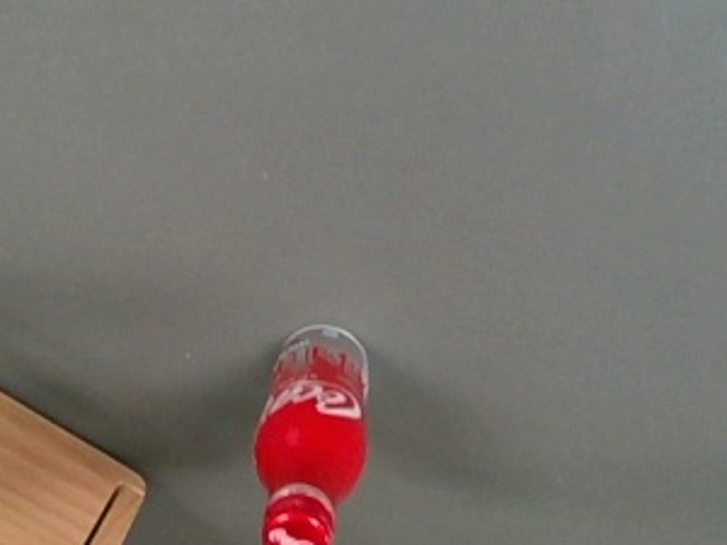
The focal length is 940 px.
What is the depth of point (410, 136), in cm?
48.8
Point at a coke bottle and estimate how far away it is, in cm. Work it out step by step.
Position in the image: (308, 449)
Edge pixels: (255, 446), (364, 449)
Apparent size = sqrt((364 - 255)**2 + (449 - 446)**2) = 109 px
Actual size ~ 4.9 cm
Depth = focal length * actual size / apparent size = 940 * 4.9 / 109 = 42.3 cm
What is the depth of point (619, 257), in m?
0.504
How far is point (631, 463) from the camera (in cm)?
54.5
